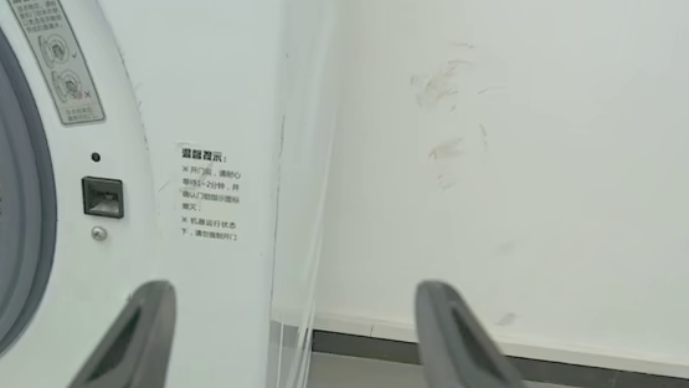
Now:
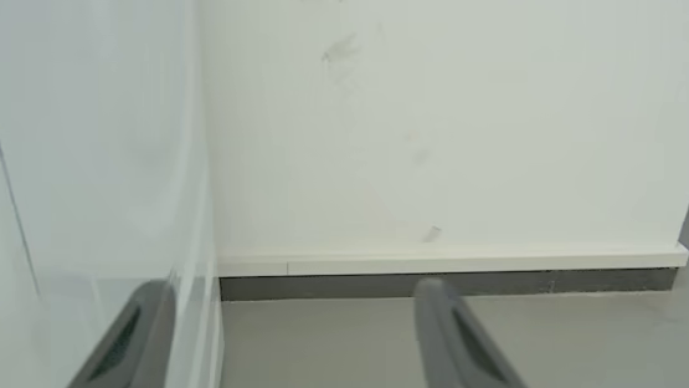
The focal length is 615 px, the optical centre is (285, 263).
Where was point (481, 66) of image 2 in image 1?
[570, 180]
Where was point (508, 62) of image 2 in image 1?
[595, 179]
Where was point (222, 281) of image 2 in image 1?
[315, 333]
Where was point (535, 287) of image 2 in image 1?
[597, 383]
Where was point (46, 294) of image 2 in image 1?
[271, 325]
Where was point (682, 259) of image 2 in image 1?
out of view
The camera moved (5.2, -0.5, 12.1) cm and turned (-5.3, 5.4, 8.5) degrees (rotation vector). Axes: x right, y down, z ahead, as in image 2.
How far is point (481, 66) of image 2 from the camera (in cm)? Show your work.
Match in image 1: (570, 180)
Lens distortion: small
Corrected for the turn = (570, 180) rotated by (5.3, -5.4, -8.5) degrees = (488, 89)
Shift in y = 89 - 66 = 23 px
Pixels from centre = 89 - 263 = -174 px
Depth = (focal length × move down - pixels from centre × move ahead) / shift = (615 × (-0.5) - (-174) × 12.1) / 23 = (-307.5 - (-2105.4)) / 23 = 1797.9 / 23 = 78.2 cm
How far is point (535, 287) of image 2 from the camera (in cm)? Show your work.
Match in image 1: (597, 383)
Lens distortion: small
Corrected for the turn = (597, 383) rotated by (5.3, -5.4, -8.5) degrees = (534, 281)
Shift in y = 281 - 287 = -6 px, too small to triangulate
Depth by eye ≈ 94.5 cm
